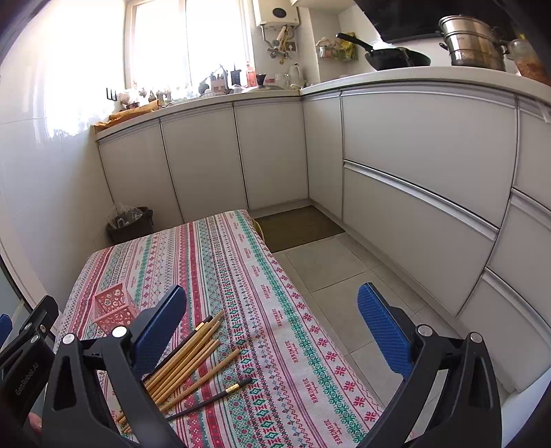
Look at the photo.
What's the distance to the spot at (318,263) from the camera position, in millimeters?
937 mm

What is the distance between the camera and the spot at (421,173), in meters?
0.513 m

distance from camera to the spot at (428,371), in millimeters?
42 mm

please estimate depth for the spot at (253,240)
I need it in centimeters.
56.7 cm

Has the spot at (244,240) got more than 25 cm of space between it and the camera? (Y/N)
Y

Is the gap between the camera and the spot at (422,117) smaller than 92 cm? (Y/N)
Y

